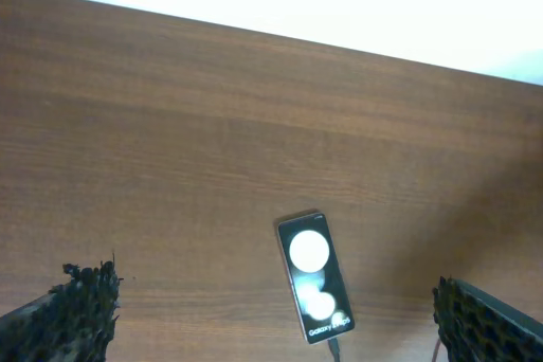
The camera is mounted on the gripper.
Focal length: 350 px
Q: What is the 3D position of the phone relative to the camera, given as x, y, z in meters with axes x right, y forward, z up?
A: (0.036, 0.474, -0.115)
